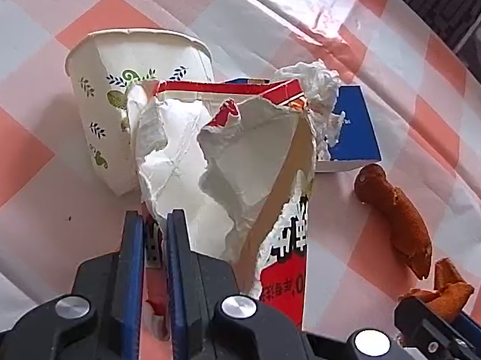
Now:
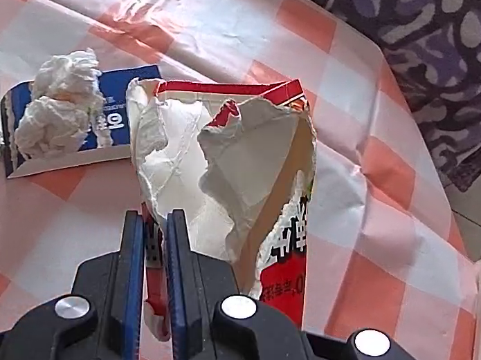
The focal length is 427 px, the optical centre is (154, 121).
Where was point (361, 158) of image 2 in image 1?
out of view
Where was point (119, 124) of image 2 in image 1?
[333, 139]
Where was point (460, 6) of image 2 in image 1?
out of view
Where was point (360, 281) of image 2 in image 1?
out of view
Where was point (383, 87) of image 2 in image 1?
out of view
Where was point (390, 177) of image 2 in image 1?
out of view
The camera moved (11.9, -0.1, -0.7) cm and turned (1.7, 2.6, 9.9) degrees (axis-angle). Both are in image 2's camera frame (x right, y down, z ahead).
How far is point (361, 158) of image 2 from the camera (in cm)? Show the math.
Match in image 1: out of view, so can't triangulate
Estimated depth ~ 29.1 cm
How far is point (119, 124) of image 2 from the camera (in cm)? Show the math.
Match in image 1: (333, 139)
Lens distortion: too large to triangulate
Estimated depth ~ 25.2 cm
